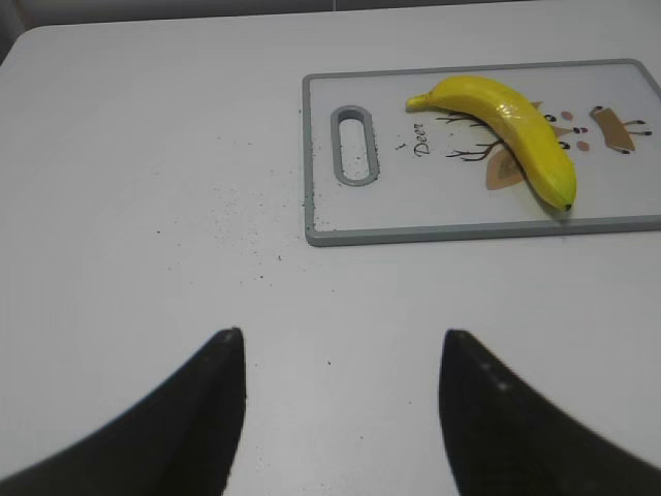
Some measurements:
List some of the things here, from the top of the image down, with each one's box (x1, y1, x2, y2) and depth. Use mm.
- white cutting board: [304, 60, 661, 246]; 436 mm
- yellow banana: [406, 75, 576, 211]; 398 mm

